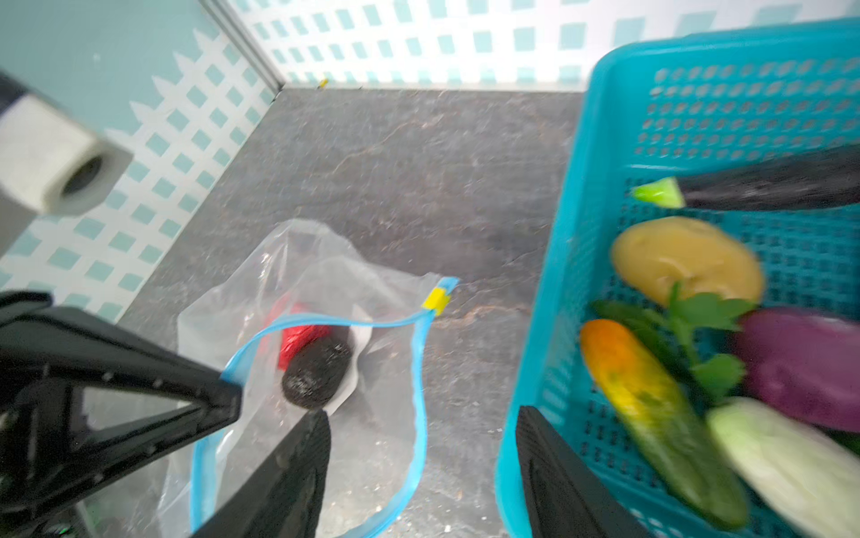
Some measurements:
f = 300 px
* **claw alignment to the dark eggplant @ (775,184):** 0.28 m right, 0.03 m up
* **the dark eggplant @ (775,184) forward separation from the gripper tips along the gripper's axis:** 0.17 m
